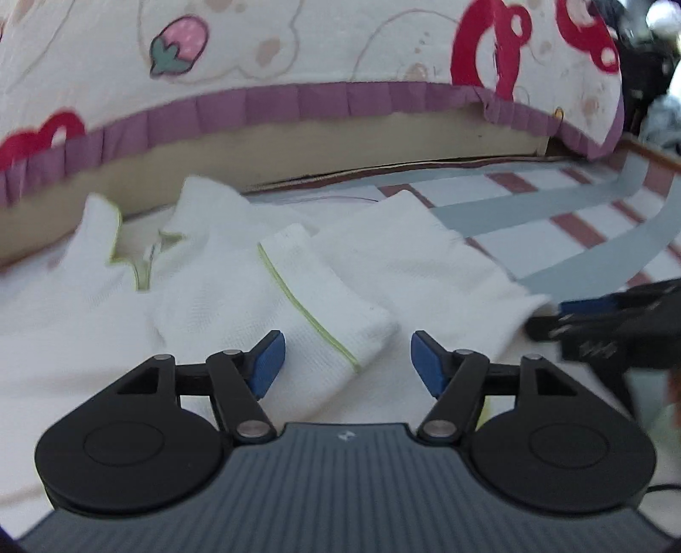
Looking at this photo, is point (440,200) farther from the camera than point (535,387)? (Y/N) Y
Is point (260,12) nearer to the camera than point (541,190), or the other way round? point (260,12)
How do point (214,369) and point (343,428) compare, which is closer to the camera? point (343,428)
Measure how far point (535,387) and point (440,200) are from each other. about 30.8 centimetres
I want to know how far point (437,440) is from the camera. about 5.7 centimetres
